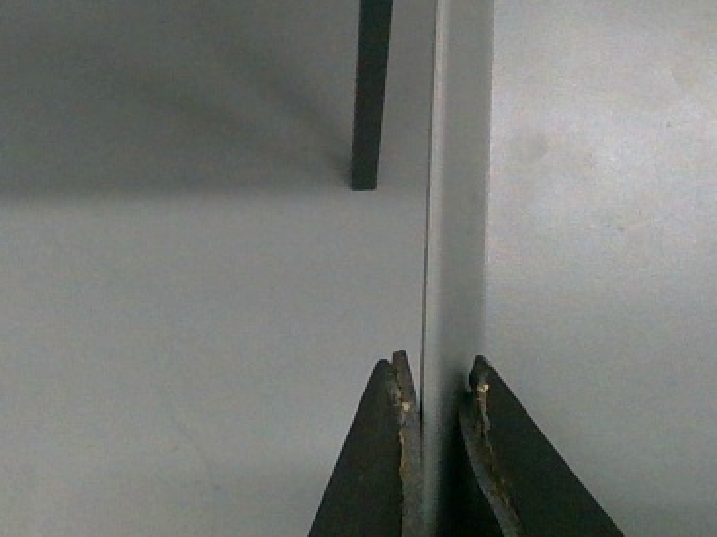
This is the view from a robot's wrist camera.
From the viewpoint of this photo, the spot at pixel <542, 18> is 12 centimeters away.
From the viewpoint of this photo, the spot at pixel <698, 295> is 11 centimeters away.
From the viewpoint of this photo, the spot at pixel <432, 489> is 9 centimeters away.
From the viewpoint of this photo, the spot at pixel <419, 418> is 9 centimeters away.
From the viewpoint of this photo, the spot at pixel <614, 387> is 11 centimeters away.
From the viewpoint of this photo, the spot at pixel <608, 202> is 11 centimeters away.
